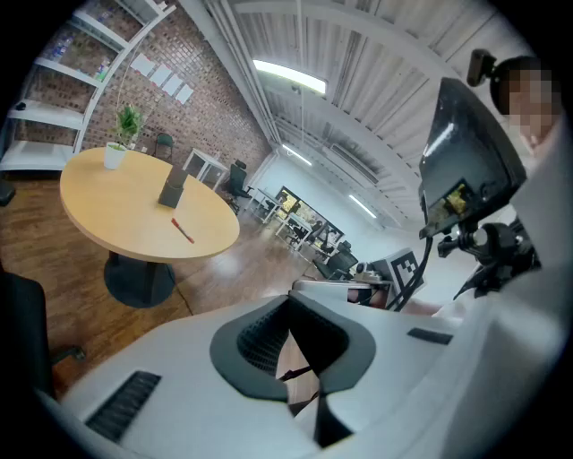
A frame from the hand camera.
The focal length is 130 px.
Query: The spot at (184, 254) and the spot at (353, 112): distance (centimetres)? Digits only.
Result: 280.2
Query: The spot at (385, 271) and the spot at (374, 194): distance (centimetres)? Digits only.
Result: 423.5
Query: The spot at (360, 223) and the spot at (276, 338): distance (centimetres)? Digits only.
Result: 498.2
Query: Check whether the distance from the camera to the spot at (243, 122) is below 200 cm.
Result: no
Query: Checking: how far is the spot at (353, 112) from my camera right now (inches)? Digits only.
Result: 66.6
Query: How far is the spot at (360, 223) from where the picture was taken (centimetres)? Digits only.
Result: 434.8
